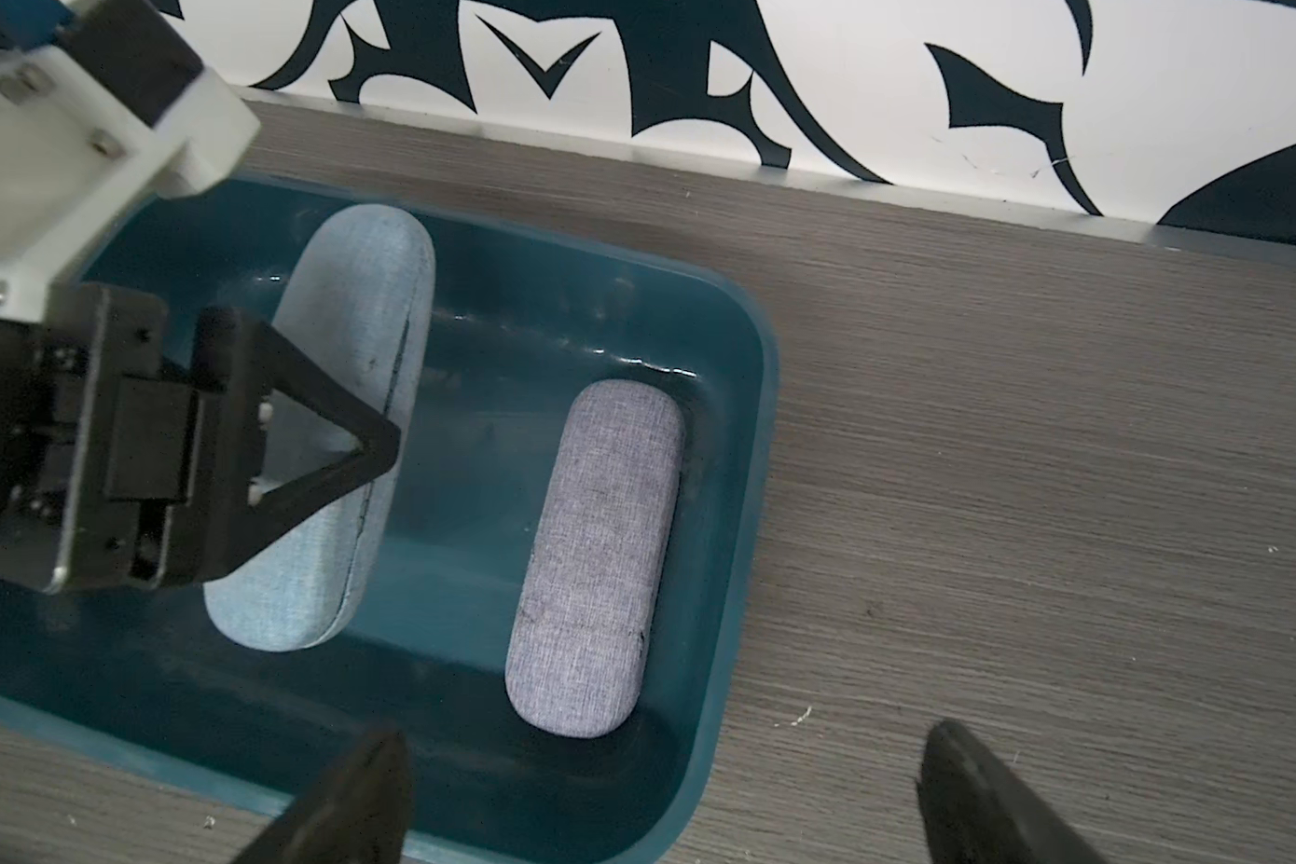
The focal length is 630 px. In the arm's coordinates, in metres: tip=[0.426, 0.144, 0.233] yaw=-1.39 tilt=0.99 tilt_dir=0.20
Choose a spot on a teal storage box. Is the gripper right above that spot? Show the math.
Teal storage box: at (107, 674)
Spot straight below the gripper: (689, 768)
Gap right in the image ≈ -0.264 m
Gap up in the image ≈ 0.032 m
Image right, in the arm's axes = (cos(yaw), sin(yaw)) = (cos(-1.39), sin(-1.39)) = (0.180, -0.984)
Image up, in the arm's axes = (-sin(yaw), cos(yaw)) = (0.984, 0.180)
Move = gap right × image right + gap up × image up = -0.264 × (0.180, -0.984) + 0.032 × (0.984, 0.180) = (-0.016, 0.266) m
New position = tip + move = (0.426, 0.144) + (-0.016, 0.266) = (0.410, 0.410) m
Length of the move = √((-0.016)² + 0.266²) = 0.266 m
Lined up (within 0.02 m)? 0.266 ≥ 0.02, so no
